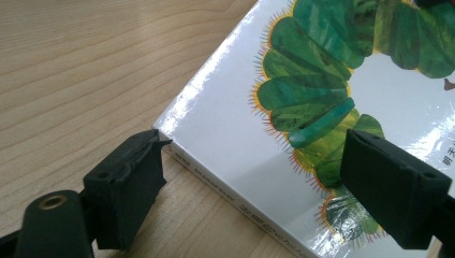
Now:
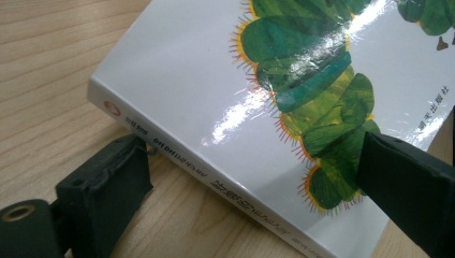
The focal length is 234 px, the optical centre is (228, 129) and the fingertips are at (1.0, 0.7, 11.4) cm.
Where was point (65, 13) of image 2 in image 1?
[135, 32]
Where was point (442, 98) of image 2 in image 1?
out of view
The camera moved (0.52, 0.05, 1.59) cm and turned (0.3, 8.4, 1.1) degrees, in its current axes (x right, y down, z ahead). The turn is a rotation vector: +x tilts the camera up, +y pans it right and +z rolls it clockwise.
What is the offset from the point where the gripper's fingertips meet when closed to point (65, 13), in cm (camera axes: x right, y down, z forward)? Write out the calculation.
In image 1: (135, 32)
Lens distortion: small
Corrected for the turn = (135, 32) rotated by (-0.3, -8.4, -1.1) degrees = (91, 29)
Parallax in x = 91 - 65 = 26 px
Pixels from centre = 91 - 228 = -137 px
Depth = (focal length * move right - pixels from centre * move ahead) / parallax = (234 * 0.52 - (-137) * 1.59) / 26 = (121.68 - (-217.83)) / 26 = 339.51 / 26 = 13.1 cm
Right of the camera = (x - centre x) * depth / focal length = (65 - 228) * 13.1 / 234 = -9.1 cm
Down from the camera = (y - centre y) * depth / focal length = (13 - 129) * 13.1 / 234 = -6.5 cm
Offset = (right, down, depth) - fingertips = (-9.1, -6.5, 13.1) - (1.0, 0.7, 11.4) = (-10.1, -7.2, 1.7) cm
Would closing now pinch that exact spot? no
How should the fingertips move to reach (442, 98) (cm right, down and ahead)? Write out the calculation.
In image 1: out of view, so can't triangulate
Estimated depth ~ 11.3 cm
Right of the camera ~ 10.5 cm
Down from the camera ~ -1.5 cm
Offset = (right, down, depth) - fingertips = (10.5, -1.5, 11.3) - (1.0, 0.7, 11.4) = (9.5, -2.2, -0.1) cm
Would closing now pinch that exact spot? no
